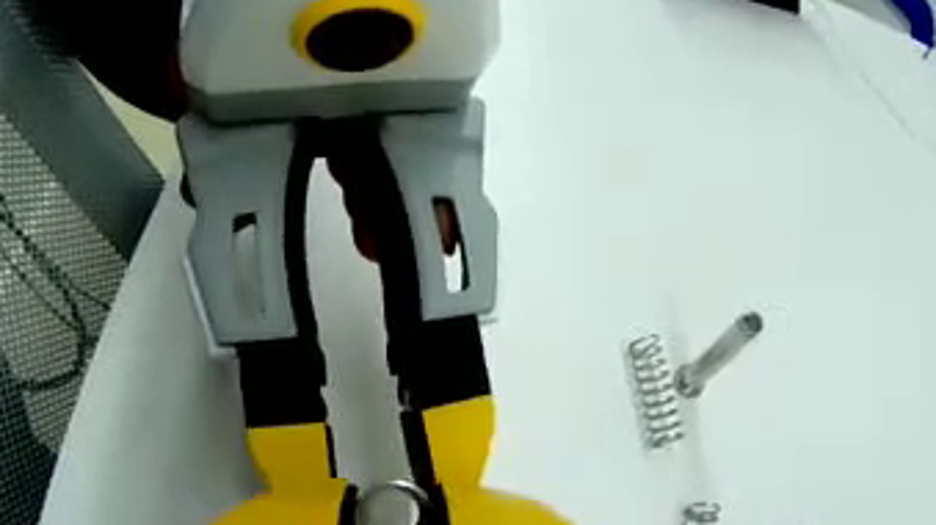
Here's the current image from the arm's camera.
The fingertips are 89 millimeters off the table.
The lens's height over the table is 224 millimeters.
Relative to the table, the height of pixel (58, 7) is 103 millimeters.
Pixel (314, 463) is 81 millimeters above the table.
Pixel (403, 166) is 113 millimeters above the table.
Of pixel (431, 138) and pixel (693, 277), pixel (693, 277) is lower.
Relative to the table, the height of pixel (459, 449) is 79 millimeters.
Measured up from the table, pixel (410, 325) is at 93 millimeters.
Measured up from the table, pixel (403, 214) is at 105 millimeters.
